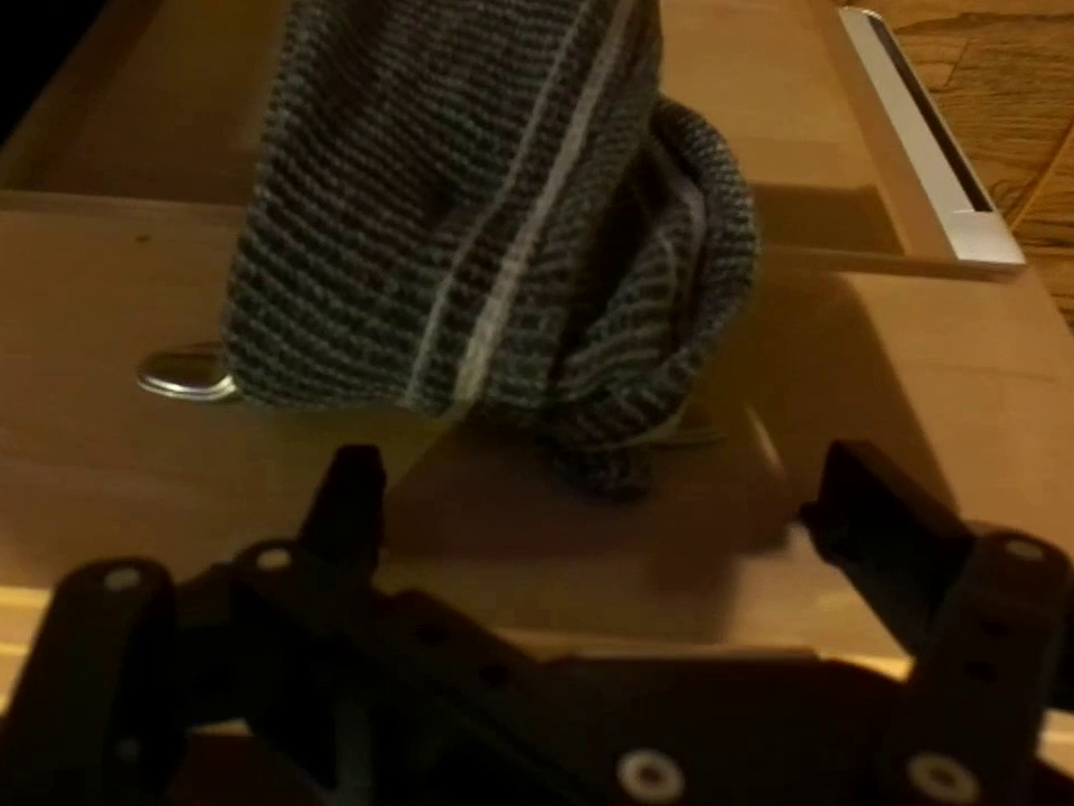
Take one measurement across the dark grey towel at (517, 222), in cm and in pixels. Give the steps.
True size ≈ 10.0 cm
Edges: (258, 166), (752, 274)
Apparent size = √((752 - 258)² + (274 - 166)²) = 506 px
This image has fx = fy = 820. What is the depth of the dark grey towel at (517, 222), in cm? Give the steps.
Distance = focal length × true size / apparent size = 820 × 10.0 / 506 = 16.2 cm
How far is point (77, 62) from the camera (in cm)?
37.4
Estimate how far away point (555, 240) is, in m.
0.153
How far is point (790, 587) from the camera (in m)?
0.156
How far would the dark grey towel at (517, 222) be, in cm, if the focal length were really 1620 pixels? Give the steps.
Distance = focal length × true size / apparent size = 1620 × 10.0 / 506 = 32.0 cm
